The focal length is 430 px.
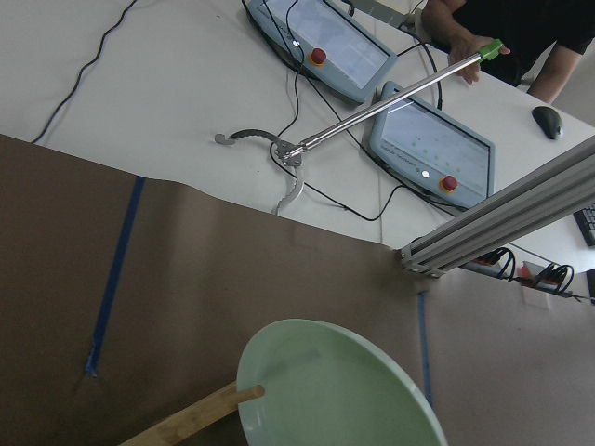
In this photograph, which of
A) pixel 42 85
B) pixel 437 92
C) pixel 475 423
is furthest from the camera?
pixel 437 92

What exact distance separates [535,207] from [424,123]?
51.7cm

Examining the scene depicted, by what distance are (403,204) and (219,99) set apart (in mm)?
394

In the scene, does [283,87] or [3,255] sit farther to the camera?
[283,87]

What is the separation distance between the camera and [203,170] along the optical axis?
68.1cm

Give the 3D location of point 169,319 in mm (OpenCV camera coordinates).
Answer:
(-137, 101, 464)

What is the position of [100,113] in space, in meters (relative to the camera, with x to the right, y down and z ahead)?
(-0.296, -0.167, 0.648)

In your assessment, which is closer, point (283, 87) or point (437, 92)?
point (283, 87)

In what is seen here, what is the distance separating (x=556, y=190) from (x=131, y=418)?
0.468 metres

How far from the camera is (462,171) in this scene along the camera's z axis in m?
0.912

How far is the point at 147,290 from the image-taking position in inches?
18.37

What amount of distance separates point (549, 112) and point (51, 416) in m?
1.317

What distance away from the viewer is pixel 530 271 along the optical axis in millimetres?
883

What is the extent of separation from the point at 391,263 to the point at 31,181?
1.516 feet

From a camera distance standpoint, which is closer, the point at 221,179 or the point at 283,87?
the point at 221,179

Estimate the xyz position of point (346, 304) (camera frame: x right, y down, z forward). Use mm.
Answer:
(64, 104, 562)

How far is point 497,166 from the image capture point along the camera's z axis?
1.022 meters

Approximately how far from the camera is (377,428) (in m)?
0.313

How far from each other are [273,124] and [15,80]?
399mm

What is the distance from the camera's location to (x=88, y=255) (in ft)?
1.497

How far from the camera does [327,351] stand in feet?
1.098

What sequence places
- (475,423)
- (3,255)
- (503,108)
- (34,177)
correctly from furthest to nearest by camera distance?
(503,108) → (475,423) → (34,177) → (3,255)

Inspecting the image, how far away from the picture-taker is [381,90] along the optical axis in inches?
37.39
